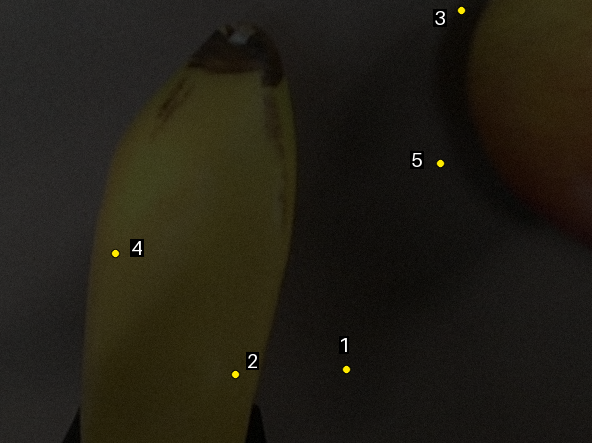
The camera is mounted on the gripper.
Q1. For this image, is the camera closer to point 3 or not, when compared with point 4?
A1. Nope.

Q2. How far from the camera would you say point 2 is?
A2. 113 millimetres.

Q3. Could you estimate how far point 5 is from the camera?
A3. 183 millimetres.

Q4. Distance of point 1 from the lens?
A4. 205 millimetres.

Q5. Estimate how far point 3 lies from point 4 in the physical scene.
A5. 113 millimetres.

